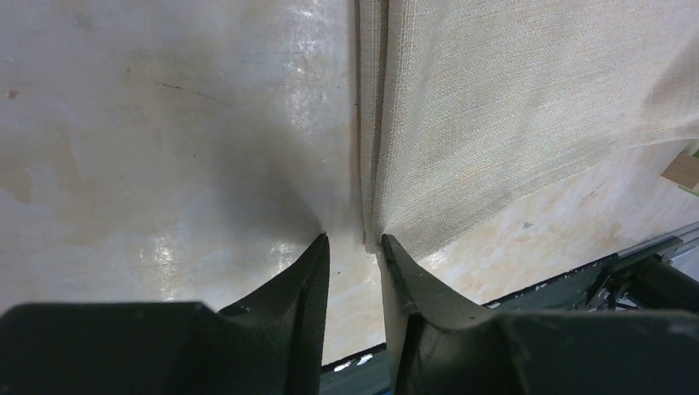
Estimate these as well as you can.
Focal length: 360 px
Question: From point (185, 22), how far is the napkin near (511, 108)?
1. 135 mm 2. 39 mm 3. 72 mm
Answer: 1

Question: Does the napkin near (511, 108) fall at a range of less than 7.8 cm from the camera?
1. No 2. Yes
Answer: 1

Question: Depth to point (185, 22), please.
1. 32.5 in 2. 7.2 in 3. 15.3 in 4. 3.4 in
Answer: 4

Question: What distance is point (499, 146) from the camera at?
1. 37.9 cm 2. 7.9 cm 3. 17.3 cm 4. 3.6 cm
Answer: 3

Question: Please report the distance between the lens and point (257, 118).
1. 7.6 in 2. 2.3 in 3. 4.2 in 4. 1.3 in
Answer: 3

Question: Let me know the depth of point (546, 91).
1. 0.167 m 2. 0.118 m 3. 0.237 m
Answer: 1

